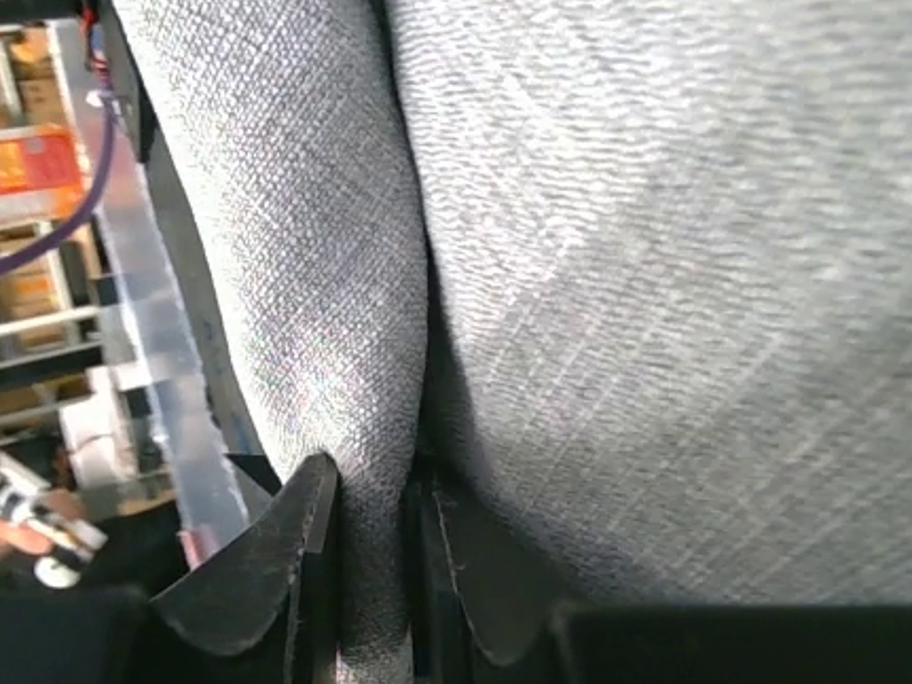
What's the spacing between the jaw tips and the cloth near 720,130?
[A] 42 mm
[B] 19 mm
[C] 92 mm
C
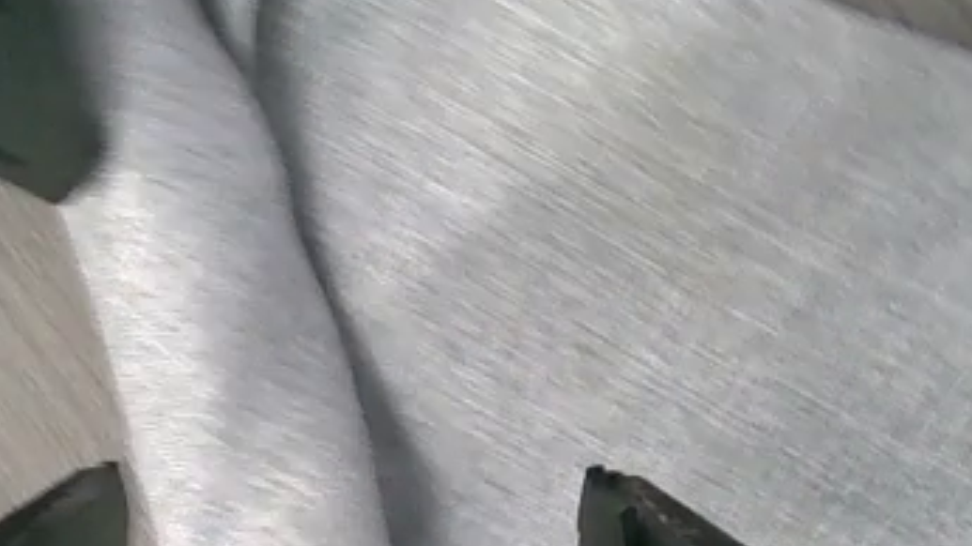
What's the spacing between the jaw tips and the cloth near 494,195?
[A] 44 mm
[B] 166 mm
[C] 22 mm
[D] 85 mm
D
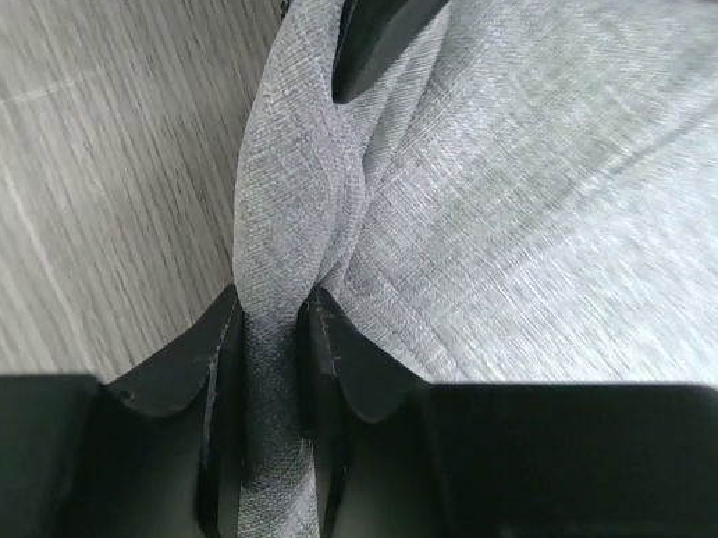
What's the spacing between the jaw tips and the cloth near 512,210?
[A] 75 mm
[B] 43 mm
A
